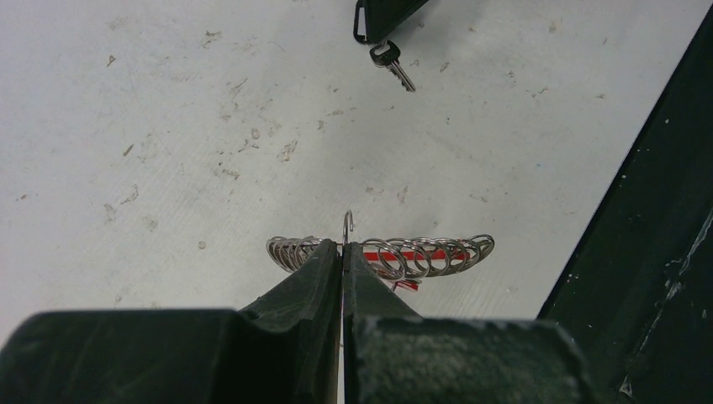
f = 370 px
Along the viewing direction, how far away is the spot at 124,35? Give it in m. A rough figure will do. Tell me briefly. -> Somewhere near 0.34m.
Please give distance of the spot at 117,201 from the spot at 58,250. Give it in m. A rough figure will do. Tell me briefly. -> Somewhere around 0.06m.
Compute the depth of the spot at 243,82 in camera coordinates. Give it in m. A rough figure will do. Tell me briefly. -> 0.31m.
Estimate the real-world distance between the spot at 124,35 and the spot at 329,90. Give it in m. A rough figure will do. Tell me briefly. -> Roughly 0.21m.
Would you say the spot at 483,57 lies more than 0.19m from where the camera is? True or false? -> True
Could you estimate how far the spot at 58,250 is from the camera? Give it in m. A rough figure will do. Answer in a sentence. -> It's about 0.30m away.
